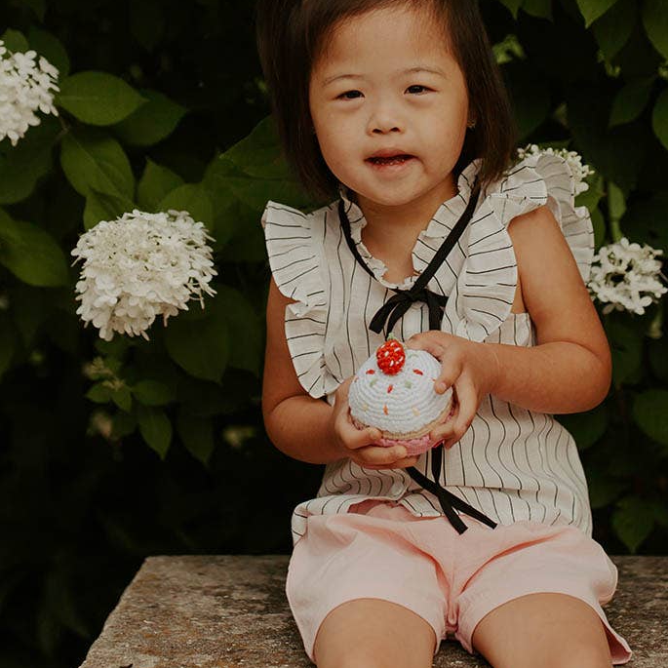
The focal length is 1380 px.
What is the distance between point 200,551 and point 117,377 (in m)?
1.09

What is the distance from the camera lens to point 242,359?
101 inches

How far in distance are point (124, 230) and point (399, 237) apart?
1.51 ft

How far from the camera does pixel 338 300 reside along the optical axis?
90.5 inches

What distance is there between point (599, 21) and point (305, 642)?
123 cm

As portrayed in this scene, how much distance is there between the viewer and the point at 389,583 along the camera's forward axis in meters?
2.06

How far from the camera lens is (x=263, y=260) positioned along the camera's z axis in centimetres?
266

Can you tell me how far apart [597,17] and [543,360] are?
621 millimetres

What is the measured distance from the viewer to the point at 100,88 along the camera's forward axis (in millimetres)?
2488

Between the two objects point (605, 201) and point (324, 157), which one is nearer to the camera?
point (324, 157)

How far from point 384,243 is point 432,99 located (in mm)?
302

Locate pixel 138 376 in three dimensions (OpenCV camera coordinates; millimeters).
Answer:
(-358, 79, 2534)

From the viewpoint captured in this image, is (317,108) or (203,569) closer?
(317,108)

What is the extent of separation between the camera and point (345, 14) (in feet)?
6.99

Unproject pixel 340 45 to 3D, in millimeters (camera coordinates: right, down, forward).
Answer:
(11, -450, 2137)

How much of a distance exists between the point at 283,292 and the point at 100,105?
1.71 feet

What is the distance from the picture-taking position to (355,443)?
1974 millimetres

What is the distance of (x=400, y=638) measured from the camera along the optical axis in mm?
1972

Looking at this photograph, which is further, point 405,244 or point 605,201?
point 605,201

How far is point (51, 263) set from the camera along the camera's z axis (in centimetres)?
252

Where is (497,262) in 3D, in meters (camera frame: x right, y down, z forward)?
(0.26, -0.11, 2.21)
